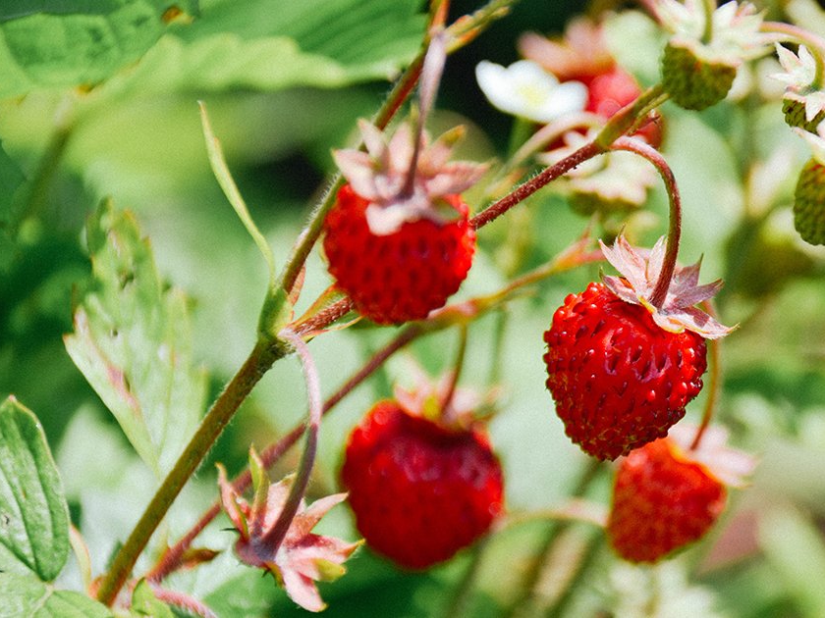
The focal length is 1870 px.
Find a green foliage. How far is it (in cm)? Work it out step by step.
Pixel: (137, 342)
Edges: (101, 204), (167, 467)
Span in the image = sqrt((167 - 101)^2 + (467 - 204)^2) = 271 px
Physical span ≈ 2.5 cm
Depth = focal length * physical span / span in the image = 1870 * 2.5 / 271 = 17.3 cm
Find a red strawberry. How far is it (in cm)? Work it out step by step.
Pixel: (629, 354)
Edges: (588, 453), (661, 243)
Span in the image = sqrt((661 - 588)^2 + (453 - 243)^2) = 222 px
Physical span ≈ 1.9 cm
Depth = focal length * physical span / span in the image = 1870 * 1.9 / 222 = 16.0 cm
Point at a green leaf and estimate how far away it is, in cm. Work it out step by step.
Pixel: (235, 67)
Edges: (100, 88), (393, 65)
Span in the image = sqrt((393 - 100)^2 + (88 - 65)^2) = 294 px
Physical span ≈ 3.0 cm
Depth = focal length * physical span / span in the image = 1870 * 3.0 / 294 = 19.1 cm
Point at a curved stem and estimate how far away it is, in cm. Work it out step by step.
Pixel: (366, 371)
Edges: (147, 576), (582, 243)
Span in the image = sqrt((582 - 147)^2 + (576 - 243)^2) = 548 px
Physical span ≈ 4.9 cm
Depth = focal length * physical span / span in the image = 1870 * 4.9 / 548 = 16.7 cm
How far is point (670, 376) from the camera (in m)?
0.158
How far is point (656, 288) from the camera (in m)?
0.157
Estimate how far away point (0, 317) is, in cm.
20.6
